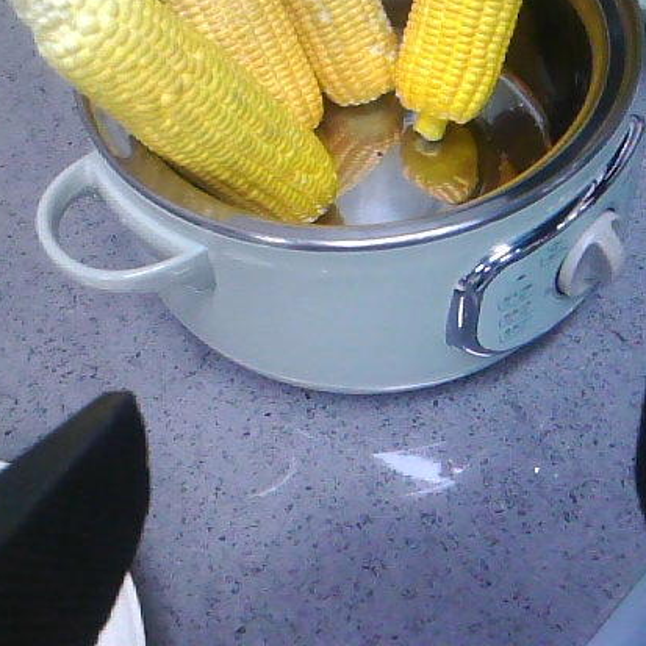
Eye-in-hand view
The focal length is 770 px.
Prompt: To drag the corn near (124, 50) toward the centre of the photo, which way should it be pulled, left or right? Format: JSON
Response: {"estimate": "right"}

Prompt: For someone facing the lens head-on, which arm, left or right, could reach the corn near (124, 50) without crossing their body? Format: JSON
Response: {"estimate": "right"}

